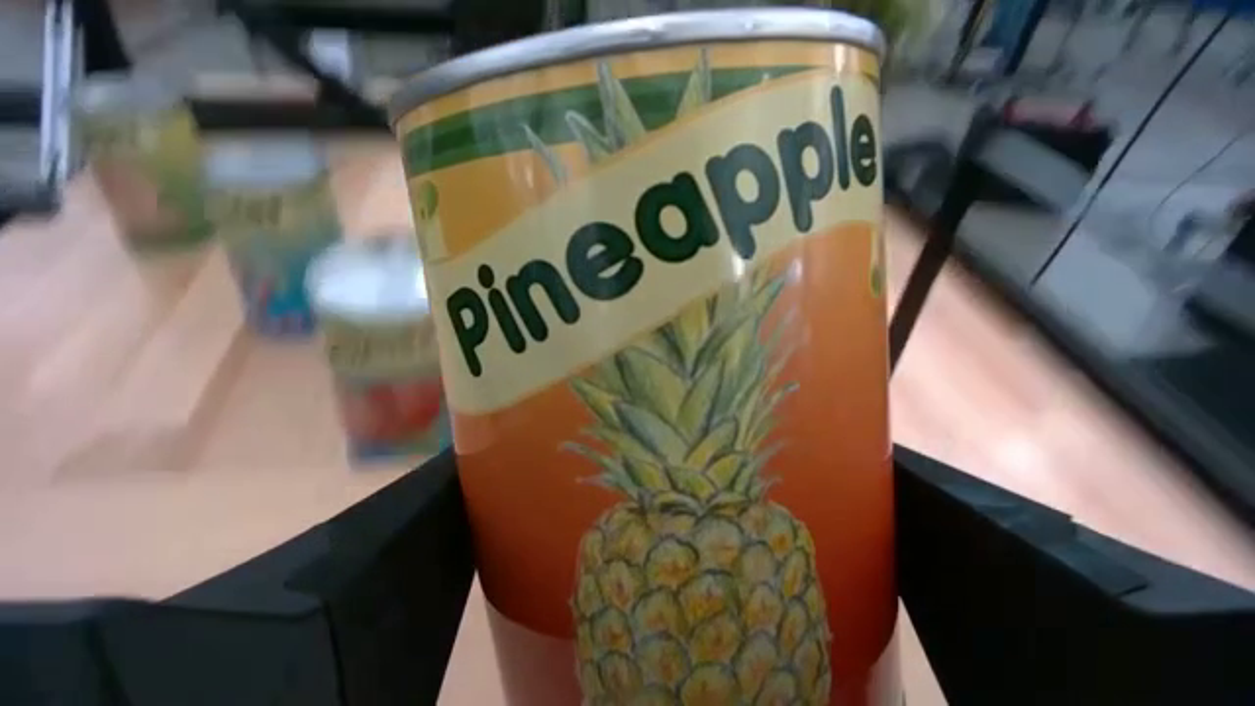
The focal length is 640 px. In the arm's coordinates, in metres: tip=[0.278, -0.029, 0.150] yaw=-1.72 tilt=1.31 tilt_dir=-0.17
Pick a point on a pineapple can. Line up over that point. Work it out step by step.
Pineapple can: pixel (677, 373)
Spot straight below the gripper: (685, 466)
Offset right in the picture: about -0.008 m
Offset up in the picture: about -0.021 m (measured in the arm's xy plane; from this camera angle, the point appears above the landing spot)
Picture right, in the arm's axes = (cos(yaw), sin(yaw)) = (cos(-1.72), sin(-1.72)) = (-0.149, -0.989)
Picture up, in the arm's axes = (-sin(yaw), cos(yaw)) = (0.989, -0.149)
Move = offset right * picture right + offset up * picture up = -0.008 * (-0.149, -0.989) + (-0.021) * (0.989, -0.149) = (-0.020, 0.011) m
New position = tip + move = (0.278, -0.029) + (-0.020, 0.011) = (0.258, -0.018) m
Distance to move = sqrt((-0.020)^2 + 0.011^2) = 0.023 m
Lined up before the move (within 0.02 m)? 0.023 >= 0.02, so no
